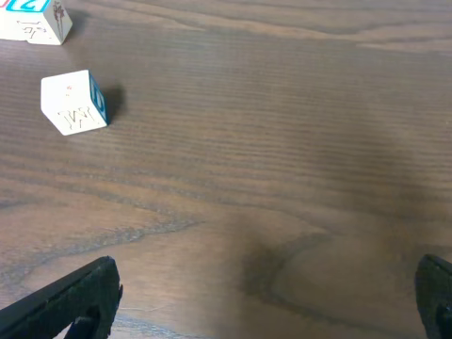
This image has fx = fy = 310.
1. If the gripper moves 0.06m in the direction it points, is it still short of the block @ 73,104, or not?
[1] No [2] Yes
[2] Yes
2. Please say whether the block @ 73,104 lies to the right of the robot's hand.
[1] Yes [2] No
[2] No
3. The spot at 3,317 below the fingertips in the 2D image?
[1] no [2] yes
[2] yes
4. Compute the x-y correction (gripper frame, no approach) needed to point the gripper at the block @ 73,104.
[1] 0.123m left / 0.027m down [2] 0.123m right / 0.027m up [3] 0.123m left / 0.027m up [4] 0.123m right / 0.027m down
[3] 0.123m left / 0.027m up
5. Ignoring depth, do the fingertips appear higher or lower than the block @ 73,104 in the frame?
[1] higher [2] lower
[2] lower
